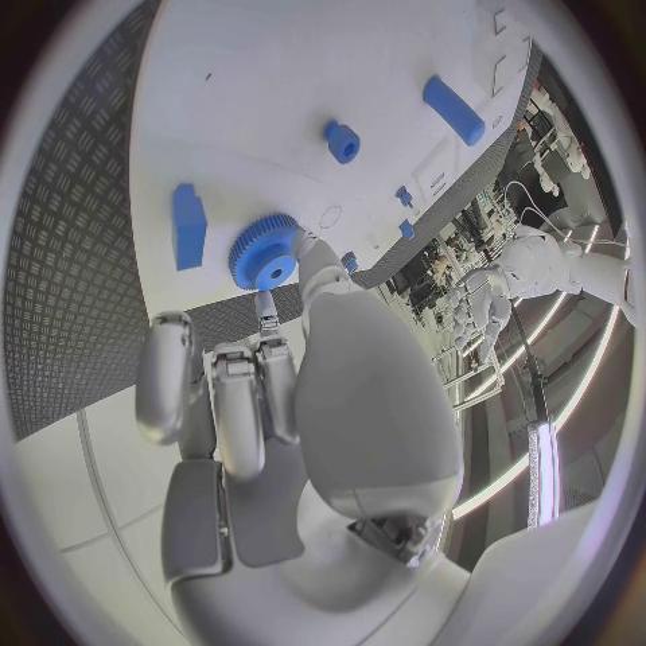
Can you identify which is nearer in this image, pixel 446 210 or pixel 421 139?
pixel 421 139

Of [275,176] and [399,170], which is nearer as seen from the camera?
[275,176]

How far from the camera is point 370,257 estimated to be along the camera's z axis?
1.065 ft

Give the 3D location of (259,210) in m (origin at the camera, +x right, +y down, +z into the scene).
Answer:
(-0.036, -0.056, 0.102)

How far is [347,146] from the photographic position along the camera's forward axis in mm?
67

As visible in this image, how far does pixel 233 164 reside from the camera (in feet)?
0.223

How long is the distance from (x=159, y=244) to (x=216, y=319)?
0.401ft

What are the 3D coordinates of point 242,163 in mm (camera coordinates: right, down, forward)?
(-36, -61, 70)

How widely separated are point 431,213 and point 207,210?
417mm

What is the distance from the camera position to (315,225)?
15.0cm

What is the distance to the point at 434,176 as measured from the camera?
6.76 inches

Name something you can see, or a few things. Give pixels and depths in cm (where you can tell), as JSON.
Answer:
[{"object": "board", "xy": [269, 81]}, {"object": "blue block", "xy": [187, 224], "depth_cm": 5.3}, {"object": "gear", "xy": [263, 250], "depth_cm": 11.4}]

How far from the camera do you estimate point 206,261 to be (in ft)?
0.352

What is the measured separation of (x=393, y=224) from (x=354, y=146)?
22.3 centimetres

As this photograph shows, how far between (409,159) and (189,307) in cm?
23.3

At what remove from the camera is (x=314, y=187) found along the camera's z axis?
0.112m

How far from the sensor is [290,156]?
8.0 cm

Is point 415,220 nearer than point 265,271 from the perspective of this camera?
No
